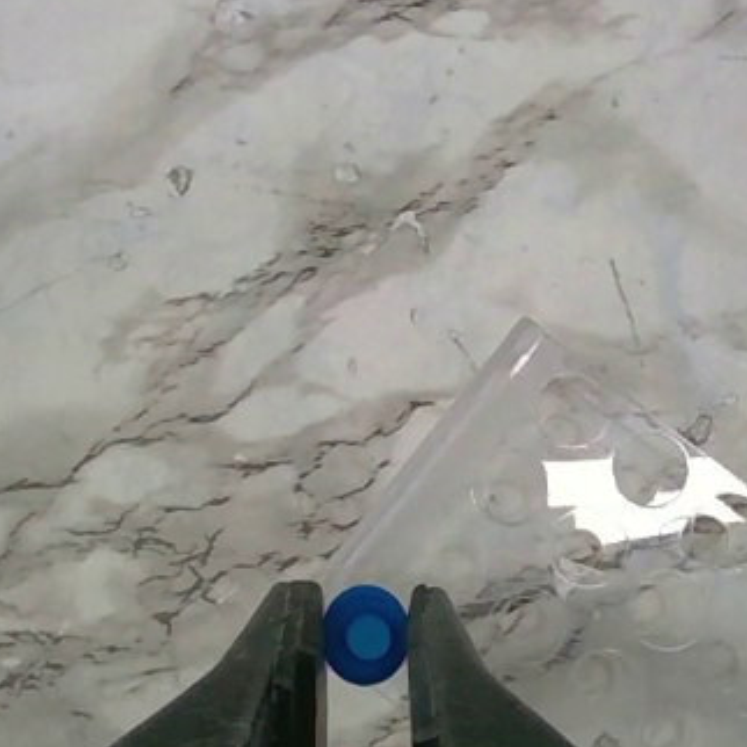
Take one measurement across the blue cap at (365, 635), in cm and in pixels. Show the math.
True span ~ 1.3 cm
Edge pixels: (365, 585), (365, 685)
Span in the image = 685 - 585 = 100 px
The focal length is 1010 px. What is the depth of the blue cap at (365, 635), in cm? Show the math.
Depth = focal length * true span / span in the image = 1010 * 1.3 / 100 = 13.1 cm
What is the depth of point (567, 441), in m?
0.228
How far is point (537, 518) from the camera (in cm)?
22.6
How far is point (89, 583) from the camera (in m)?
0.236
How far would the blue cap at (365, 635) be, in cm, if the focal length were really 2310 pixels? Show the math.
Depth = focal length * true span / span in the image = 2310 * 1.3 / 100 = 30.0 cm
